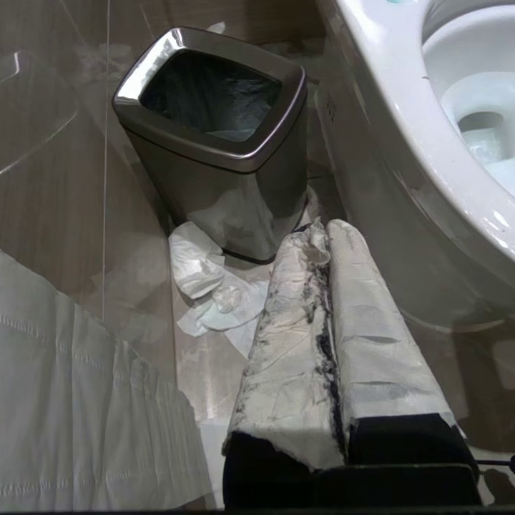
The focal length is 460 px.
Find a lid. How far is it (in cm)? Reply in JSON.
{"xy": [208, 99], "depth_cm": 70.1}
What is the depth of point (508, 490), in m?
0.630
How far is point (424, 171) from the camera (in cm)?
39.6
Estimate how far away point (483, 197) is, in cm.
37.3
